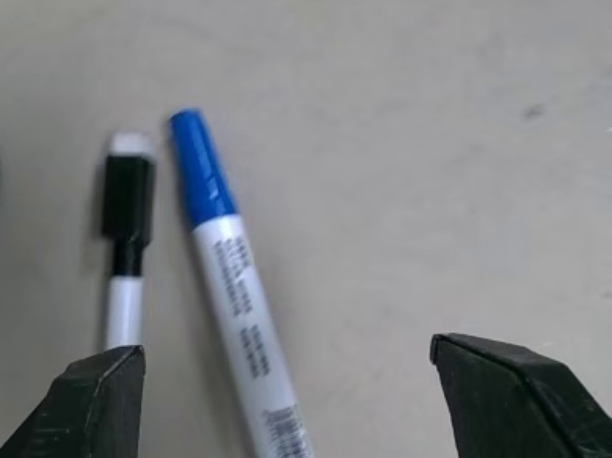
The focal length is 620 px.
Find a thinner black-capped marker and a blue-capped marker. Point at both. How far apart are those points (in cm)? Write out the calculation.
Thinner black-capped marker: at (126, 237), depth ≈ 16.9 cm
Blue-capped marker: at (248, 333), depth ≈ 16.5 cm
Offset across the image ≈ 4.2 cm
Depth offset = 16.9 - 16.5 = 0.4 cm
Distance = √(offset across the image² + depth offset²) = √(4.2² + 0.4²) = 4.2 cm
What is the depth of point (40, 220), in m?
0.181
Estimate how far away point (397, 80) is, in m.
0.168
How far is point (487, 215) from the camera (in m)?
0.163
